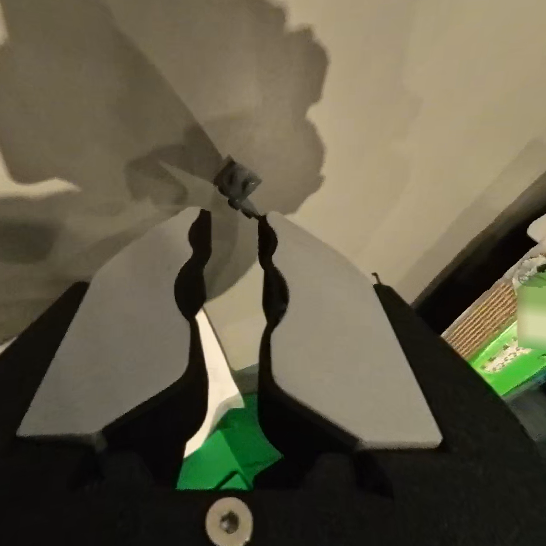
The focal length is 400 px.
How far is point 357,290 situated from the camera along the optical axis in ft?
0.314

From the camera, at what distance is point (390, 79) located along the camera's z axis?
5.89 inches

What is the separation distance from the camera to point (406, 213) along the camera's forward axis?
0.228m

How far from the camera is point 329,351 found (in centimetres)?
8.0

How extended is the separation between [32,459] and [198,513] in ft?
0.089

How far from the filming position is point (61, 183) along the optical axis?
113mm

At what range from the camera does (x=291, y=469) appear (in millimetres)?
245

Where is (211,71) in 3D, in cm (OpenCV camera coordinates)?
(-1.8, -5.9, 11.2)

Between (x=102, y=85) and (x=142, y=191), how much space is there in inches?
1.50

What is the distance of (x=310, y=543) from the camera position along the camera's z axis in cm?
5.1

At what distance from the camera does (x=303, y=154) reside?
156 millimetres

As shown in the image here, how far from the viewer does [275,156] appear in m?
0.149

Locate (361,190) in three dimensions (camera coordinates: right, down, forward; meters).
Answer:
(0.040, -0.040, 0.192)

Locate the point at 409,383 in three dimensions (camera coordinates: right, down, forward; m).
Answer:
(0.024, 0.019, 0.076)
